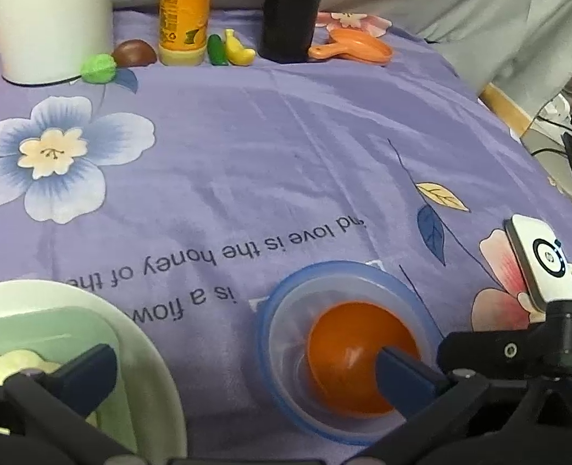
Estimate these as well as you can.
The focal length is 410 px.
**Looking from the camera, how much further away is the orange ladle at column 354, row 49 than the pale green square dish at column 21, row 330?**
32.3 cm

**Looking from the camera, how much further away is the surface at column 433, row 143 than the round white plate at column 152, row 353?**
22.2 cm

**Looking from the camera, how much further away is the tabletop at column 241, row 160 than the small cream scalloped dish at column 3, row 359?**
16.1 cm

